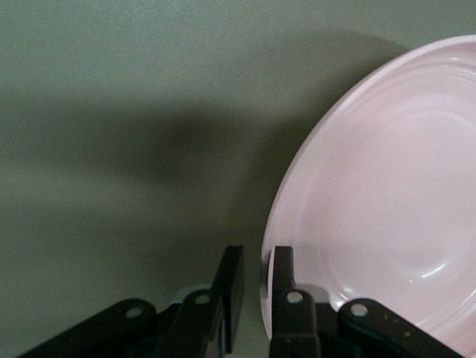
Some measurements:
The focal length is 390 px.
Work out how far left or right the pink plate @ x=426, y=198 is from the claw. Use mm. 85 millimetres to the right
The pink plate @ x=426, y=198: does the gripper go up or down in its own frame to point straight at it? up
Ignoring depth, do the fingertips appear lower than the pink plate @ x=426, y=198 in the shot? yes
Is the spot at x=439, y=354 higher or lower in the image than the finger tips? lower
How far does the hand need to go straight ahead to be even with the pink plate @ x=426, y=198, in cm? 4 centimetres
